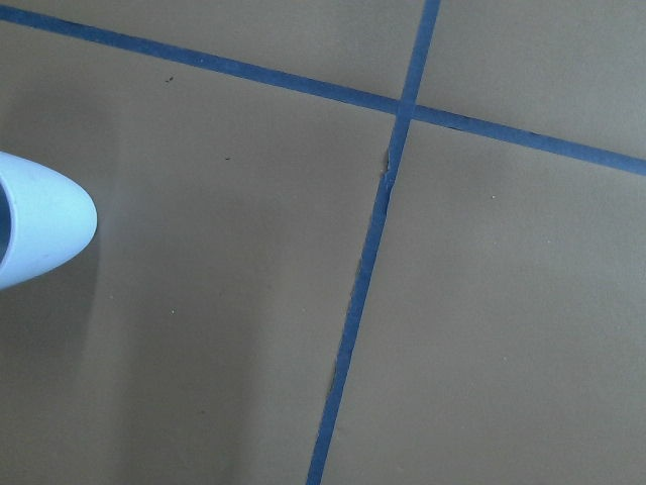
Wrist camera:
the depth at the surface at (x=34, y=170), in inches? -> 10.0 in.
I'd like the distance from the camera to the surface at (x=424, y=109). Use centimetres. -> 31.7 cm.
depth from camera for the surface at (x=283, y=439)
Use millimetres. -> 330 mm.
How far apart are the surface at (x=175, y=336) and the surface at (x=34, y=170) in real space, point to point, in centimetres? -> 13.8 cm.
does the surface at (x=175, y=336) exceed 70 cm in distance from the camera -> No.
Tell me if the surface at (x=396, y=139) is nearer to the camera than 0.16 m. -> No.
